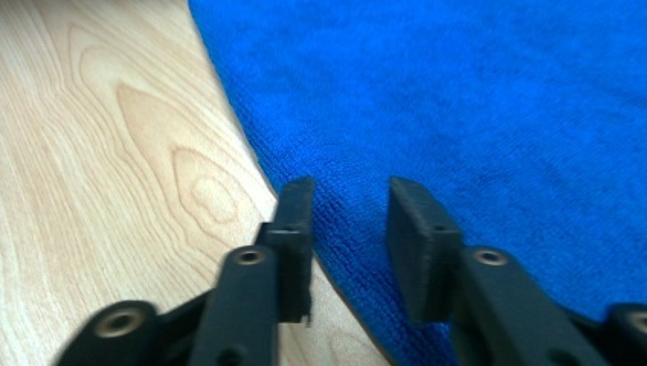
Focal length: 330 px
### What's the front-to-back distance from the spot at pixel [397, 285] to the spot at pixel [309, 139], relative to the camera? Round it.
About 0.03 meters further away.

### What's the front-to-back distance from the spot at pixel [399, 215] to the spot at pixel [177, 234], relative to the camera? Round it.
About 0.04 meters further away.

### What's the front-to-back distance from the spot at pixel [472, 226] to the spot at pixel [160, 54], relative to the camera? Round it.
About 0.08 meters further away.

### How much distance separates the camera from the spot at pixel [60, 86]? Round it.
It's roughly 0.17 meters from the lens.

### need distance the spot at pixel [399, 215] to the spot at pixel [309, 139]
Round it.
Best guess: 0.05 meters.

